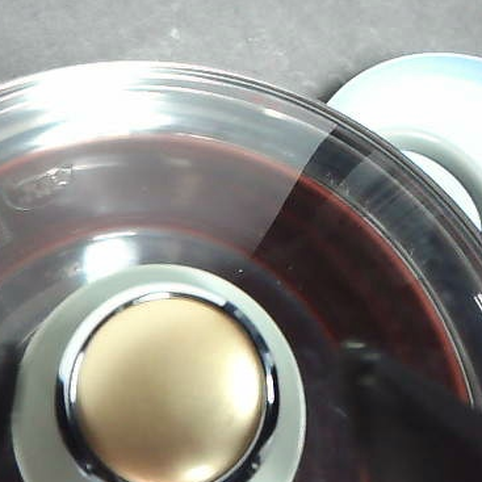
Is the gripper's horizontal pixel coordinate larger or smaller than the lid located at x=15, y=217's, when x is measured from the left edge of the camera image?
larger

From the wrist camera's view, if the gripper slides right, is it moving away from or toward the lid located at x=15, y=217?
away from

